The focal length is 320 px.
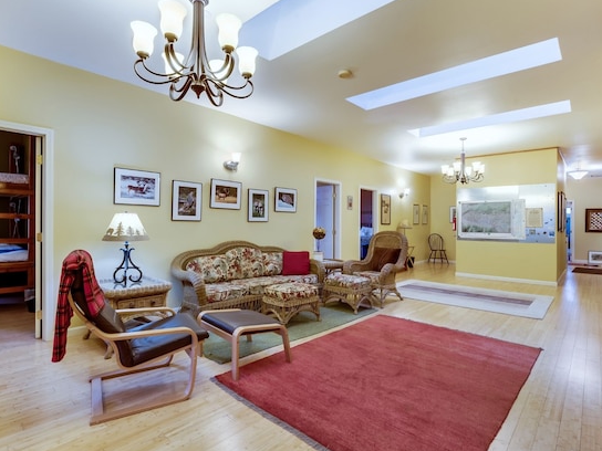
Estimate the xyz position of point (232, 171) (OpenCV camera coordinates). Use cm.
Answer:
(-107, -84, 498)

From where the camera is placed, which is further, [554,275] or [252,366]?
[554,275]

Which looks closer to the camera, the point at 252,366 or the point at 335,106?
the point at 252,366

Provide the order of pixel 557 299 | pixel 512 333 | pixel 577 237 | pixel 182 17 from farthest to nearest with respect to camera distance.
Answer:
pixel 577 237
pixel 557 299
pixel 512 333
pixel 182 17

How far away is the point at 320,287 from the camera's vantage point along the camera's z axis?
4939 millimetres

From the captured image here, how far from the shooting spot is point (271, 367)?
9.21 feet

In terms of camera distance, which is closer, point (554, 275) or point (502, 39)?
point (502, 39)

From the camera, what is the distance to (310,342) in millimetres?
3451

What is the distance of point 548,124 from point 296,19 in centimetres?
456

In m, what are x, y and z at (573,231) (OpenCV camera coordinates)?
(9.12, 0.20, 11.10)

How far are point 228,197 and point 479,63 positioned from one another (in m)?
3.66

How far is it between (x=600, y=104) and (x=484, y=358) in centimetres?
381

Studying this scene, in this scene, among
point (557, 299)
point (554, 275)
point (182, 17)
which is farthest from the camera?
point (554, 275)

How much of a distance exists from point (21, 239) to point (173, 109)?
8.67ft

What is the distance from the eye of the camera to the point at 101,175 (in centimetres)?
362

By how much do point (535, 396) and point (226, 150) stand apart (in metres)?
4.49

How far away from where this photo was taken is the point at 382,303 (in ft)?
16.4

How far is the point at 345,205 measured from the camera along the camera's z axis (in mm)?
7256

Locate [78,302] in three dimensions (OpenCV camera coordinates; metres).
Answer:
(-1.51, 0.52, 2.11)

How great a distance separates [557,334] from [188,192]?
4878 mm

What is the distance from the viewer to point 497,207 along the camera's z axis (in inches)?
293

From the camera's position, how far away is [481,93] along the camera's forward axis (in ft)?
13.2

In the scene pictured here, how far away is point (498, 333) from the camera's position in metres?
3.85
